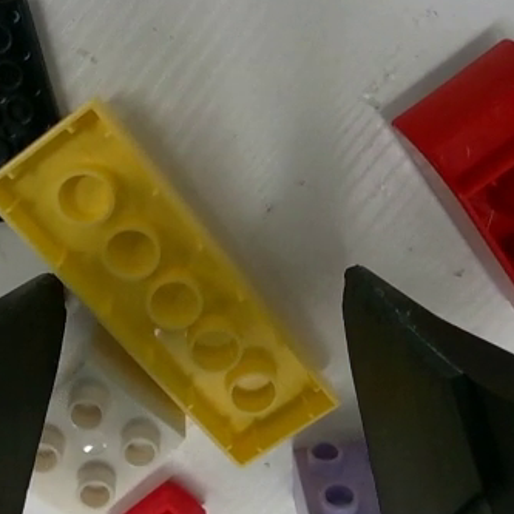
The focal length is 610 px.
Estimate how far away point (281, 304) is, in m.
0.157
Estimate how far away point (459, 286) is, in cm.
15.9
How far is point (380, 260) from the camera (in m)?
0.155
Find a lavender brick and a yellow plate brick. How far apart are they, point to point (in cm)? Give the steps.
Lavender brick: at (335, 494), depth: about 15.2 cm
Yellow plate brick: at (82, 193), depth: about 13.4 cm
Gap in the image plane: about 9.5 cm
Depth gap = 15.2 - 13.4 = 1.8 cm
Distance = sqrt(gap in the image plane^2 + depth gap^2) = sqrt(9.5^2 + 1.8^2) = 9.7 cm
